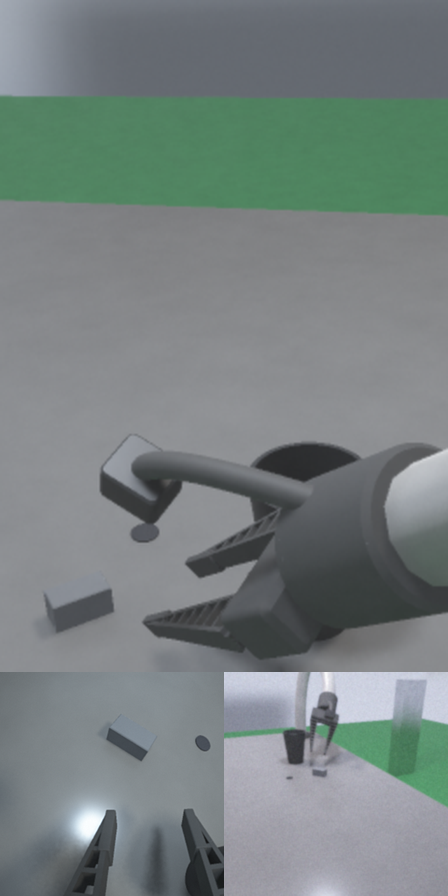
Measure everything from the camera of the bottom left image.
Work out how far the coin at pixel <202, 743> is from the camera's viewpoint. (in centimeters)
19.3 centimeters.
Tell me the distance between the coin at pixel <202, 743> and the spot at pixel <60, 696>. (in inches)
6.8 inches.
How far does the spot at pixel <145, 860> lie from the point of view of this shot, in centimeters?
14.7 centimeters.
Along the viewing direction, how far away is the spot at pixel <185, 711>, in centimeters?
20.7 centimeters.
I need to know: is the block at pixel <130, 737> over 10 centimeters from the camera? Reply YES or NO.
YES.
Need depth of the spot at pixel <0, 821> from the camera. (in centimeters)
13.8 centimeters.
